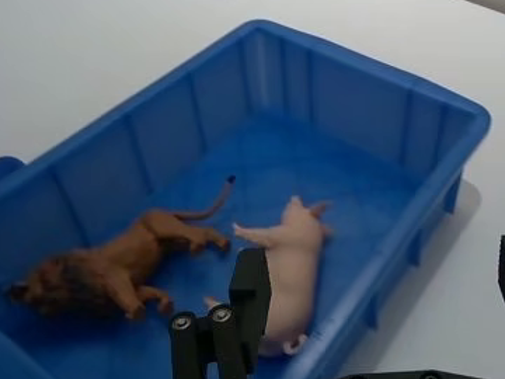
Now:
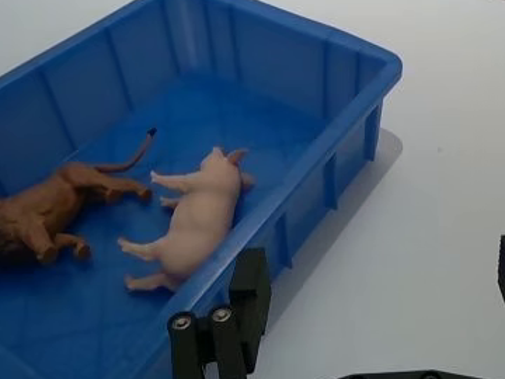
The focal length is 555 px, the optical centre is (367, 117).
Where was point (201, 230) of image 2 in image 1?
[288, 291]
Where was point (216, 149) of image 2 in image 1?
[295, 199]
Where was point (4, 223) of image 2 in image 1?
[92, 277]
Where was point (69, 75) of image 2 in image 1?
[152, 120]
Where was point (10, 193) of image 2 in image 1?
[93, 241]
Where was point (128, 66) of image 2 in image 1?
[206, 109]
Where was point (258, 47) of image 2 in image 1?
[336, 91]
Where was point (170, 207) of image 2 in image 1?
hidden
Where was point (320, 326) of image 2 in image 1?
out of view
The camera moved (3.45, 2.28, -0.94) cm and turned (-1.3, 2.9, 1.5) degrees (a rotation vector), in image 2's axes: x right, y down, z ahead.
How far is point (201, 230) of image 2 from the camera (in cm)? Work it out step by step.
In image 1: (288, 291)
Lens distortion: small
With the camera's turn undone = (288, 291) rotated by (1.3, -2.9, -1.5) degrees = (264, 281)
Parallax in x = 264 - 201 = 63 px
Pixels from centre = 264 - 367 = -103 px
Depth = (focal length · move right - pixels from centre · move ahead) / parallax = (555 · 3.45 - (-103) · (-0.94)) / 63 = (1914.75 - 96.82) / 63 = 1817.93 / 63 = 28.9 cm
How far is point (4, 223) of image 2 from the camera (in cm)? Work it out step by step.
In image 1: (92, 277)
Lens distortion: small
With the camera's turn undone = (92, 277) rotated by (1.3, -2.9, -1.5) degrees = (62, 275)
Parallax in x = 62 - 4 = 58 px
Pixels from centre = 62 - 367 = -305 px
Depth = (focal length · move right - pixels from centre · move ahead) / parallax = (555 · 3.45 - (-305) · (-0.94)) / 58 = (1914.75 - 286.7) / 58 = 1628.05 / 58 = 28.1 cm
